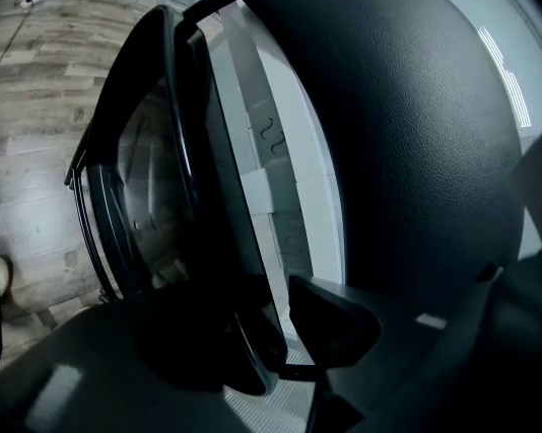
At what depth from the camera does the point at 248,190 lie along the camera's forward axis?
0.184 meters

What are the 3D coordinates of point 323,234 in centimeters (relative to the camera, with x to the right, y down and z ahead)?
(4.6, 1.6, 13.3)

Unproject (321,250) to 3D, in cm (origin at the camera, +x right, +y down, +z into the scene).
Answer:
(4.6, 3.2, 13.7)

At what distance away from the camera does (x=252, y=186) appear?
18.0 centimetres

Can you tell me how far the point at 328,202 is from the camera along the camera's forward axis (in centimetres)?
12.6

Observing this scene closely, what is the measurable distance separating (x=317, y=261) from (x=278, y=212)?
2.55 inches

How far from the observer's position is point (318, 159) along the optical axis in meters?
0.121

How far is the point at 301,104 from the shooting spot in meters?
0.111

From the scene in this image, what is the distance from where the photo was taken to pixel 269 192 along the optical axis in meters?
0.168

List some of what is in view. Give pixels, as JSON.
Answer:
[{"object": "padded backrest", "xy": [400, 128]}]

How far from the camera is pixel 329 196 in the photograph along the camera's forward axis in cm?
12.6

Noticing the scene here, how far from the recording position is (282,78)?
0.355 feet
